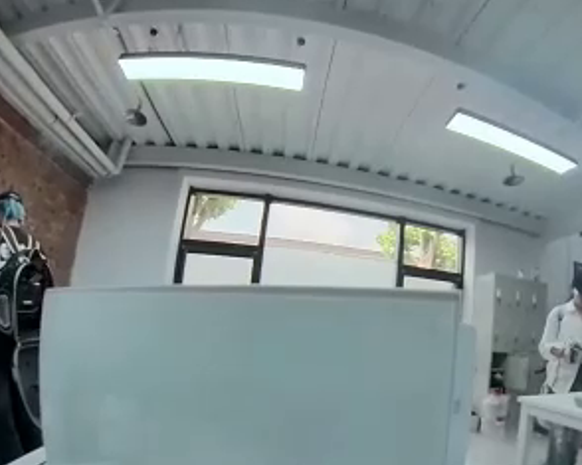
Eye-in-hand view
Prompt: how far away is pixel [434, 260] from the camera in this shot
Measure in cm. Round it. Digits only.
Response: 345

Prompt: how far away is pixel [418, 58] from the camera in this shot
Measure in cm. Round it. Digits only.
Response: 167

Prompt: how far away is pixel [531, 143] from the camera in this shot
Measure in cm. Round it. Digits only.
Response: 177

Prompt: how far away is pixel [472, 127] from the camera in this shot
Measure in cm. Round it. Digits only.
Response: 185

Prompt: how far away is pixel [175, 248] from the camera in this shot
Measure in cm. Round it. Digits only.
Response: 323

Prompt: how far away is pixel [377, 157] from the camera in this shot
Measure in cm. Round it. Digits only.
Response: 311

